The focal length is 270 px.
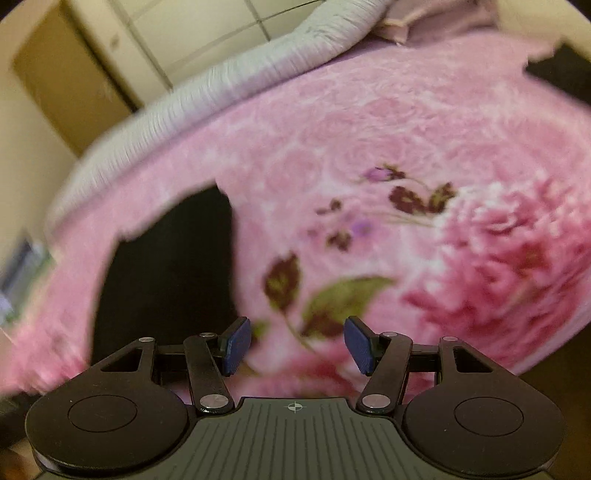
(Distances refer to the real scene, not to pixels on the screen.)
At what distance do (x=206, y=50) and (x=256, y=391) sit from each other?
2.329 m

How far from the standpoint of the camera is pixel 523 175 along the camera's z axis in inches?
8.06

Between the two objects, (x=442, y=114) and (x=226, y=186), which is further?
(x=226, y=186)

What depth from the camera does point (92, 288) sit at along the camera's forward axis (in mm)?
440

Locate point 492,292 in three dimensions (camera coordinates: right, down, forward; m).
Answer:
(0.152, 0.027, 0.172)

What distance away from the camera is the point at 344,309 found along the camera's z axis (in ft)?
0.709

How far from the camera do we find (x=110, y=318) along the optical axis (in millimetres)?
273

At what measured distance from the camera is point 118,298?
290mm

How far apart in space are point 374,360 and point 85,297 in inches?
22.13

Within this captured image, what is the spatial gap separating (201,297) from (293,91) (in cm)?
62.8

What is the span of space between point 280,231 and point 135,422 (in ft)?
0.874

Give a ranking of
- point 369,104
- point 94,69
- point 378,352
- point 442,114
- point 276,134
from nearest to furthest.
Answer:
point 378,352 < point 442,114 < point 369,104 < point 276,134 < point 94,69

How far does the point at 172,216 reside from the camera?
34.1cm

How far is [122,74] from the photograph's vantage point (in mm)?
1539

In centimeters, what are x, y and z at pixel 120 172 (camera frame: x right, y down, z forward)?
(-62.5, -30.3, 81.9)

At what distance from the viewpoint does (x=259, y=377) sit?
0.700 feet

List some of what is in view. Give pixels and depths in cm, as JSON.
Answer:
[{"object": "blanket", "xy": [406, 147], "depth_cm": 30.7}]
